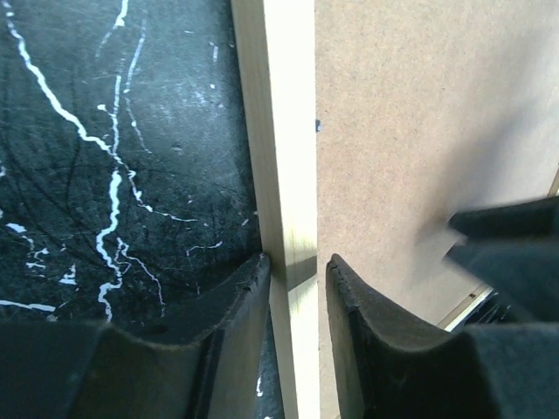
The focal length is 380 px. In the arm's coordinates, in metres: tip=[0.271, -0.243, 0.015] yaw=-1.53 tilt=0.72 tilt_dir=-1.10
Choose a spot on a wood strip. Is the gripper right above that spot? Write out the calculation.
Wood strip: at (274, 24)
Spot straight below the gripper: (293, 258)
Offset right in the picture ≈ -0.008 m
Offset up in the picture ≈ 0.084 m
Picture right, in the arm's axes = (cos(yaw), sin(yaw)) = (cos(-1.53), sin(-1.53)) = (0.041, -0.999)
Picture up, in the arm's axes = (-sin(yaw), cos(yaw)) = (0.999, 0.041)
Move = offset right × picture right + offset up × picture up = -0.008 × (0.041, -0.999) + 0.084 × (0.999, 0.041) = (0.084, 0.011) m
Target = tip + move = (0.271, -0.243) + (0.084, 0.011) = (0.355, -0.232) m
Distance to move = √(0.084² + 0.011²) = 0.085 m
Lined up (within 0.02 m)? 0.085 ≥ 0.02, so no
